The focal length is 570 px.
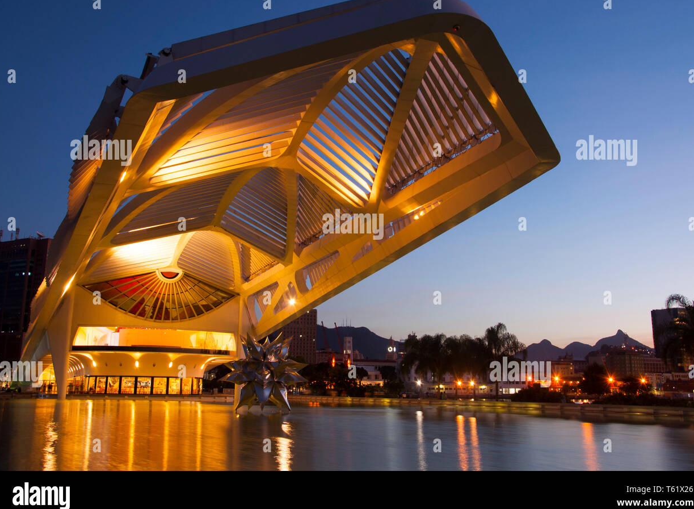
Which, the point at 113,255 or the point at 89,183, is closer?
the point at 89,183

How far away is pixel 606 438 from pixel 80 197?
16325mm

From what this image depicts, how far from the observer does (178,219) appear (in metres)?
24.6

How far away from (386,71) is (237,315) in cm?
3180

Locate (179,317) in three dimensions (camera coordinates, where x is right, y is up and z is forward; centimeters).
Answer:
(-1248, -472, 4232)

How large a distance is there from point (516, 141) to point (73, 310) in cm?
3451

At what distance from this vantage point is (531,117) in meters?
11.9

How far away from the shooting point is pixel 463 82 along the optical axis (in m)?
13.8

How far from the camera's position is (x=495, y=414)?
22.1 m

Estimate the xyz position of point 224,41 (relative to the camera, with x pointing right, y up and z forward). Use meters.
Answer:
(-2.12, 3.68, 9.78)

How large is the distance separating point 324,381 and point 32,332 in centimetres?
3387

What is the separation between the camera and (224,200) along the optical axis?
23.2 m

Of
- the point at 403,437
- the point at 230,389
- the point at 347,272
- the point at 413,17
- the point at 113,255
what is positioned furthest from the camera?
the point at 230,389

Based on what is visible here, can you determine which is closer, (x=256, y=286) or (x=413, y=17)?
(x=413, y=17)

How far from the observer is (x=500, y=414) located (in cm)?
2169

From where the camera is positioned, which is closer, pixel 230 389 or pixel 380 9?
pixel 380 9

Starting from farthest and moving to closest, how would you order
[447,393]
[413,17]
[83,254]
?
1. [447,393]
2. [83,254]
3. [413,17]

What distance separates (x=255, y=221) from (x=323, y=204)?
635cm

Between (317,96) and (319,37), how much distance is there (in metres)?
4.70

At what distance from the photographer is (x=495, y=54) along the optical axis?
32.4 feet

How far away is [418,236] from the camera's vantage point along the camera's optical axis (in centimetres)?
2019

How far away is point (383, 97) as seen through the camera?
15264 mm

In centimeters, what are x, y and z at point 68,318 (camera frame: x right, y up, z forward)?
(-1746, -404, 3565)
